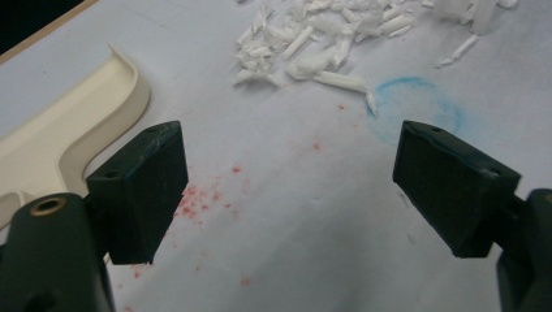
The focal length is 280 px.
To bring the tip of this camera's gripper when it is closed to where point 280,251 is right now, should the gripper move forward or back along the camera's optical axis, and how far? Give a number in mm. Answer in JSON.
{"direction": "forward", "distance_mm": 19}

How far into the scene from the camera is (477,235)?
0.071 metres

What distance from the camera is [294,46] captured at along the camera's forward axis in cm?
20.0

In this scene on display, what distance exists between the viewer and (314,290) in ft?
0.376

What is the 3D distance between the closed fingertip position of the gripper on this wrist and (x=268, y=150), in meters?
0.051

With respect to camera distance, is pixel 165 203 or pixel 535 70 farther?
pixel 535 70

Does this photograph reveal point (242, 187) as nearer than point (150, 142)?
No

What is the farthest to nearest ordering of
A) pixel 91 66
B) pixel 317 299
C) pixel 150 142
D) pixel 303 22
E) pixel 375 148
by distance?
pixel 91 66
pixel 303 22
pixel 375 148
pixel 317 299
pixel 150 142

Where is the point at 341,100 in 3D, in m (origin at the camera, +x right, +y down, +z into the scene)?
(0.038, -0.032, 0.164)

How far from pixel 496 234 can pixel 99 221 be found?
0.323 feet

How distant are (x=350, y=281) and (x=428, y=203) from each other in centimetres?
4.8

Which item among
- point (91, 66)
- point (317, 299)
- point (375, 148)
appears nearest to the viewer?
point (317, 299)

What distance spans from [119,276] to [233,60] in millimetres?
157

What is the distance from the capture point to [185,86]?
20.8cm

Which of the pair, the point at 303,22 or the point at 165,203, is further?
the point at 303,22

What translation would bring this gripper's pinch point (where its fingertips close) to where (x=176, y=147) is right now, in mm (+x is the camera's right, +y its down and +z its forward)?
(-40, 2, -9)

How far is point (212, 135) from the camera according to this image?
0.174 meters

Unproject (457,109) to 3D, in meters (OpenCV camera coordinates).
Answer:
(0.092, -0.024, 0.142)

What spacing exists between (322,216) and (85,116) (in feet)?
0.653

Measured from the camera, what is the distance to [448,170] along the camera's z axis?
7.7 cm

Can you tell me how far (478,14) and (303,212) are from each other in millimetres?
161

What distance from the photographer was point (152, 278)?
13.4 centimetres

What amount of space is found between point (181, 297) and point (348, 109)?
12.7cm

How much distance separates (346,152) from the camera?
0.475 feet

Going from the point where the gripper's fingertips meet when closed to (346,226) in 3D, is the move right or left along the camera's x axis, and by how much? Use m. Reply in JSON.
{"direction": "right", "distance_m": 0.027}

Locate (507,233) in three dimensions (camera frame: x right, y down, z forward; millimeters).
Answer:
(54, 18, 66)

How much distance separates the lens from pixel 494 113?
0.136m
